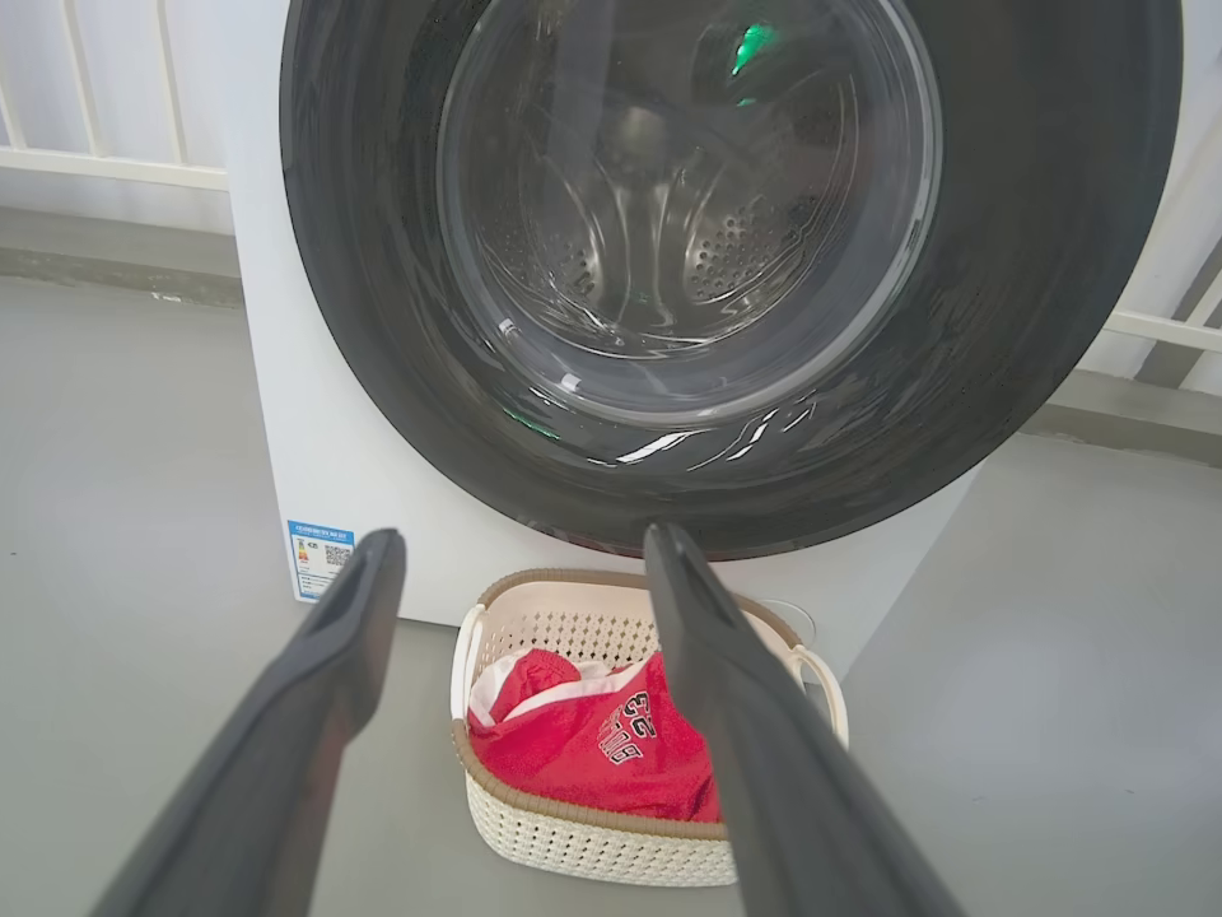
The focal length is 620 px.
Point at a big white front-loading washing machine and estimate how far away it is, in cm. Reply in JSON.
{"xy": [690, 252], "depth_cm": 47.5}
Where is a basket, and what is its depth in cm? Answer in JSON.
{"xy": [577, 613], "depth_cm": 60.5}
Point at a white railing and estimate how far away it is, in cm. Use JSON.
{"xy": [147, 173], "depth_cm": 121.9}
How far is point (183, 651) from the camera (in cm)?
64.1
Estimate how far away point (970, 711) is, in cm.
67.1
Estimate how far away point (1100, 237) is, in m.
0.314
